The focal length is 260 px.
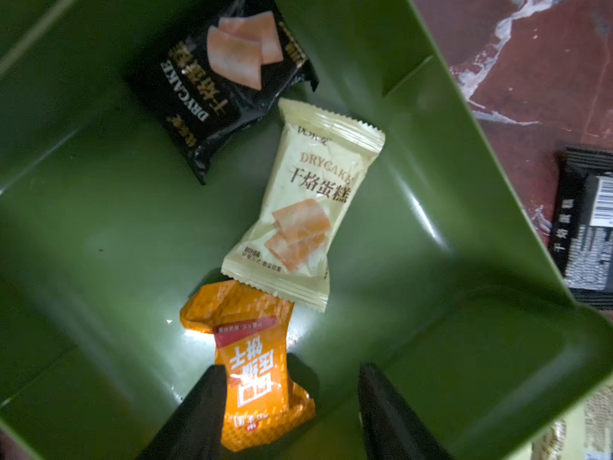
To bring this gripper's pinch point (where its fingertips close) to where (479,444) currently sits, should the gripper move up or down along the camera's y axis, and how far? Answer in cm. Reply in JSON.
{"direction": "down", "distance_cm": 2.7}

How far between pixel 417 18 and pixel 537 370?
135 mm

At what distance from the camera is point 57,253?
0.12 metres

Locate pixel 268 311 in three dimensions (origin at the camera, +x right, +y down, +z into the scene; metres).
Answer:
(-0.018, 0.036, 0.121)

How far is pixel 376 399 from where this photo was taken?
7.9 cm

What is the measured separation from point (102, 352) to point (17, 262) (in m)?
0.06

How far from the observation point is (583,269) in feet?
0.51

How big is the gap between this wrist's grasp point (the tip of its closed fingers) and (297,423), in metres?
0.06

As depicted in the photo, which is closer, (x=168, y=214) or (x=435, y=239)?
(x=168, y=214)

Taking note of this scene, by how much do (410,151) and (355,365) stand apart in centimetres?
11.4

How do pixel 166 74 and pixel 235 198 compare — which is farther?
pixel 235 198

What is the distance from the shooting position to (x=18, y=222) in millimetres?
115

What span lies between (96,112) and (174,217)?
56 mm

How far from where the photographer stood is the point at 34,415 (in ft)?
0.30

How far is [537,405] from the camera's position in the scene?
0.10 meters

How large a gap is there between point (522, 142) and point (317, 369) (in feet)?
0.56

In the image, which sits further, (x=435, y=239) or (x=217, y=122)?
(x=435, y=239)

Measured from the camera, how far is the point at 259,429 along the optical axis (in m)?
0.12

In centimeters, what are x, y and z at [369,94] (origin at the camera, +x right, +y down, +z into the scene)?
(3.0, -6.1, 12.6)

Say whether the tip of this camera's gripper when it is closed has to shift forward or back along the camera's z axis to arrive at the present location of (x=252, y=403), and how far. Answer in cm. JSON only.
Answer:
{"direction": "forward", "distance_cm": 2.3}

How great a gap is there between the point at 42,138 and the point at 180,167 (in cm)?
5.6

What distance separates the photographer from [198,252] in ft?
0.43

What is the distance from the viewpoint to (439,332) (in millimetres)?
150

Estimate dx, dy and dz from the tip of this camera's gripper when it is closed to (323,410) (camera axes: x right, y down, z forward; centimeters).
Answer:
(1.5, 4.8, 5.5)

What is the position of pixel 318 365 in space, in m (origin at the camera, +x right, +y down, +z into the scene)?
(0.006, 0.073, 0.149)
